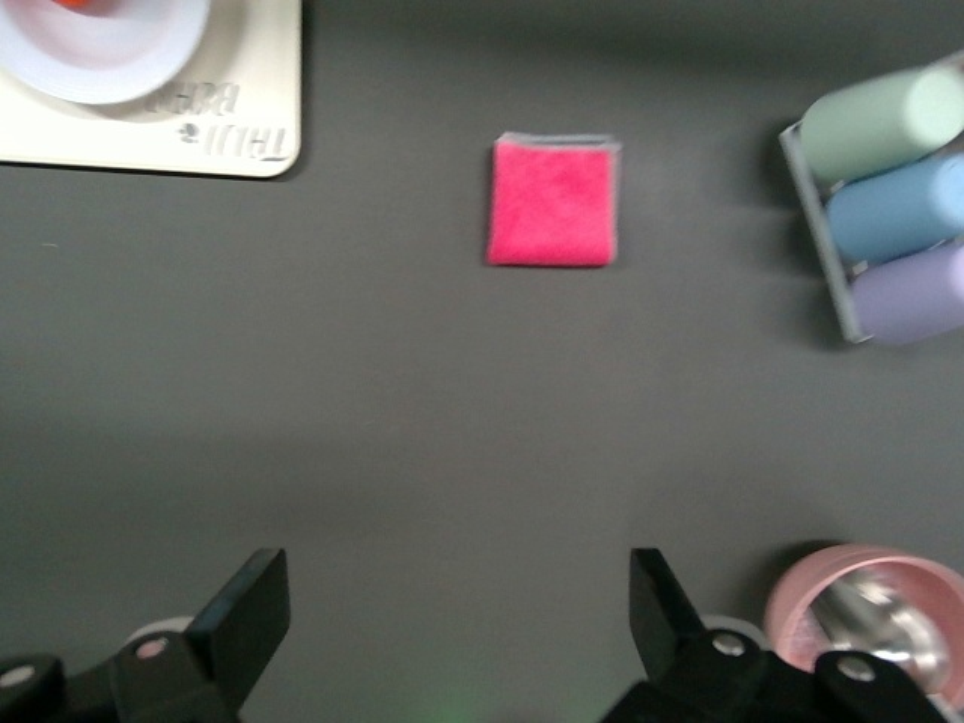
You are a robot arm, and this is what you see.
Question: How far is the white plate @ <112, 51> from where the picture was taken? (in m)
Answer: around 0.542 m

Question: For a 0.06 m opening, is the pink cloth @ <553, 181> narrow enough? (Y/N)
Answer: N

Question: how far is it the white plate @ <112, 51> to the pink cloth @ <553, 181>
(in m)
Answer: around 0.432 m

